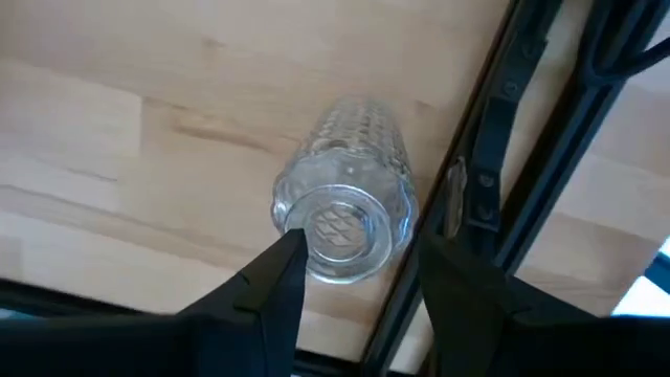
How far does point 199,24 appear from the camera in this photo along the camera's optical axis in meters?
0.202

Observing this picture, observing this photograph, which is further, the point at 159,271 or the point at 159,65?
the point at 159,271

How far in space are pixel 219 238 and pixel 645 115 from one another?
0.979ft

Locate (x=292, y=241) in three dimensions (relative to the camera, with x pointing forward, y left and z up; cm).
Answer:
(9.5, 1.1, -1.5)

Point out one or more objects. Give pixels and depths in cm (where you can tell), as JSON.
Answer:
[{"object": "clear vase", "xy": [351, 179]}, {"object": "black frame rail", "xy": [492, 179], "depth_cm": 19.0}]

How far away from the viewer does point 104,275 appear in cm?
26.9

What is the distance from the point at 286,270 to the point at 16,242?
0.964 ft

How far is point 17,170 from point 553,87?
1.200 ft

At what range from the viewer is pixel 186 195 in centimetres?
24.3

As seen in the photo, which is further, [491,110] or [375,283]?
[375,283]

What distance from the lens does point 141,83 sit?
0.214m

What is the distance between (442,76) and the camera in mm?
214

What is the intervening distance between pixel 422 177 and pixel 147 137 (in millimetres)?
191

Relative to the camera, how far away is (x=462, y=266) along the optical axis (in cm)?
7.9

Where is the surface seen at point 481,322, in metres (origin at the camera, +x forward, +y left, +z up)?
(0.068, -0.030, -0.027)

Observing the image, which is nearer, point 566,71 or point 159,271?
point 566,71

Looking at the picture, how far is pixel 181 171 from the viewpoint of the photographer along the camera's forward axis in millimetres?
236

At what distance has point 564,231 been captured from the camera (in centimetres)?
24.9
